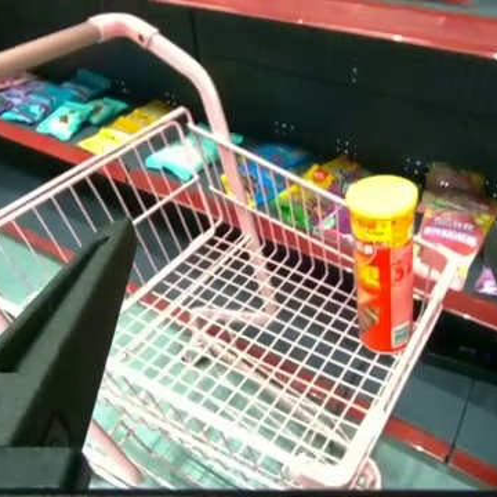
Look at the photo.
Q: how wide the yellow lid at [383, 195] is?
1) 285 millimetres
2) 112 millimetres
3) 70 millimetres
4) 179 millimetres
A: 3
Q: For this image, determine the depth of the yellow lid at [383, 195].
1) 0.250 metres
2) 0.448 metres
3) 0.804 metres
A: 2
